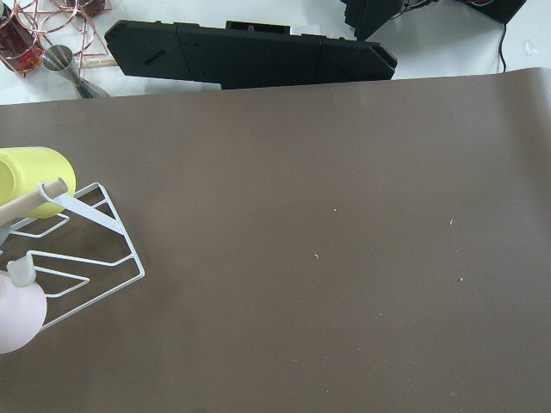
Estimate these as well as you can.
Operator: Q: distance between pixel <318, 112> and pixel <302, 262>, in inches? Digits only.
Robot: 8.0
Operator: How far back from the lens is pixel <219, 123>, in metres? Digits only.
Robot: 0.529
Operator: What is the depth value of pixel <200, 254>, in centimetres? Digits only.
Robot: 48.9
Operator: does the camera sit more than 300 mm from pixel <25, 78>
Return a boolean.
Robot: True
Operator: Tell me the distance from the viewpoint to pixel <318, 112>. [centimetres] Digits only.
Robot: 53.6
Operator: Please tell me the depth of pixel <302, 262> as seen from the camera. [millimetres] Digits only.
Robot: 490
